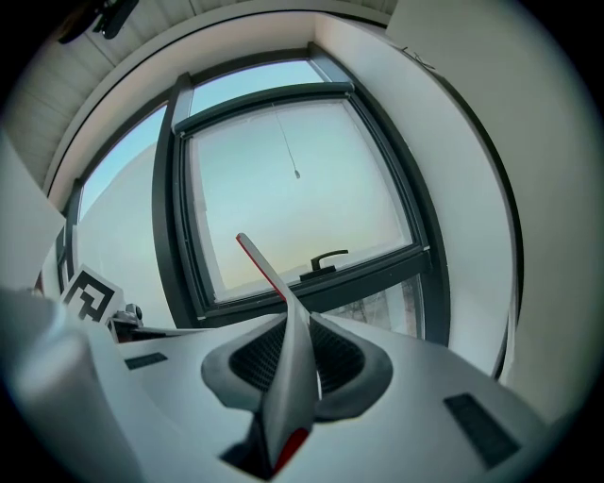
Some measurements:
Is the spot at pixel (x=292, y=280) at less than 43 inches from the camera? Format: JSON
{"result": true}
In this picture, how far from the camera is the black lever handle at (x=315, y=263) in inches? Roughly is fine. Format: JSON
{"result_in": 18}
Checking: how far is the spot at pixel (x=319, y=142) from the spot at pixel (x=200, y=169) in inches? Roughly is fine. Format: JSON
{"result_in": 20}
